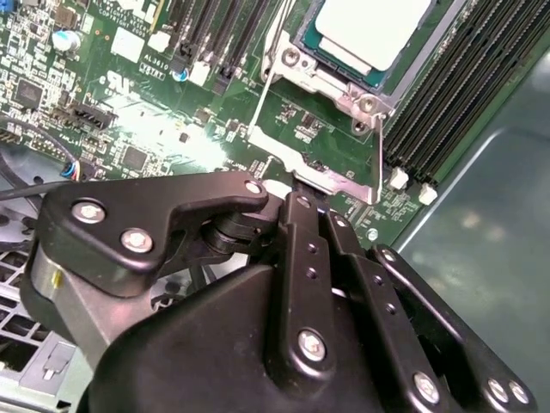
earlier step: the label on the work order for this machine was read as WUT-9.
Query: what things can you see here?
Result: a black robot hand, a circuit board with a processor in its socket, long black slots, a metal lever and frame, and some cables.
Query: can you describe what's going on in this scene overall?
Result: a black robotic hand is reaching over the inside of a computer, with its fingers close to a metal piece by the processor socket. the board has slots and small parts all over it, and there's bare metal casing off to the right.
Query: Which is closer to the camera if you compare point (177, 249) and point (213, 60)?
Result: point (177, 249)
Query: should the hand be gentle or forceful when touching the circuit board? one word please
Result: gentle
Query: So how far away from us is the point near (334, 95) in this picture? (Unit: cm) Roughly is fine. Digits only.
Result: 17
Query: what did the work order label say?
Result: it said WUT-9
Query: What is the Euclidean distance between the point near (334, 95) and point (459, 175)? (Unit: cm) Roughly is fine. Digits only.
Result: 9
